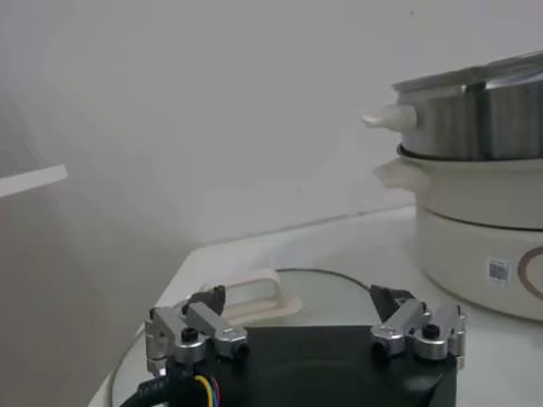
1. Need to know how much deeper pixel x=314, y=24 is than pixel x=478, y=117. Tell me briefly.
Around 32.5 cm, I think.
